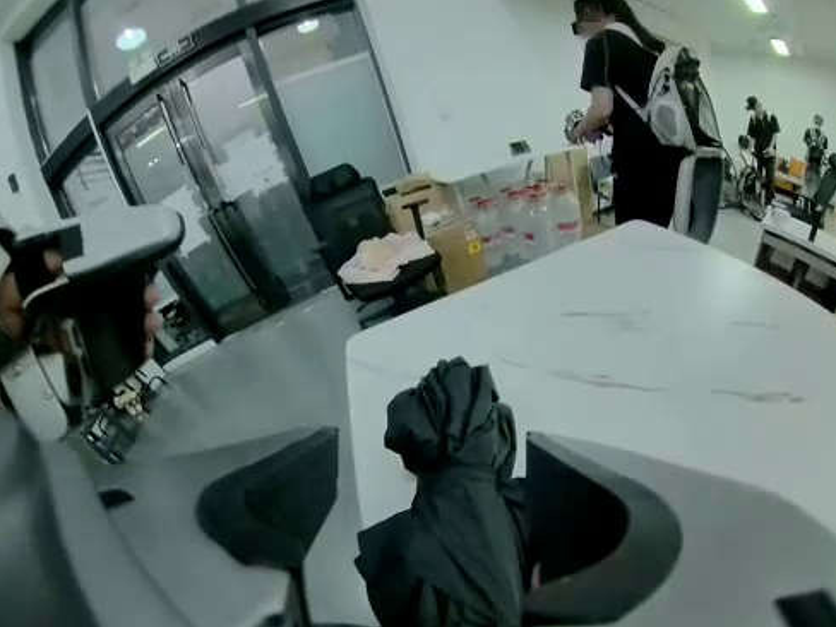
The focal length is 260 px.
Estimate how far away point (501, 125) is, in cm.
201.7
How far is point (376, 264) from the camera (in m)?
1.370
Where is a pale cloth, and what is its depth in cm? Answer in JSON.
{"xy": [377, 259], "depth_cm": 139.2}
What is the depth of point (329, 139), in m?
1.927
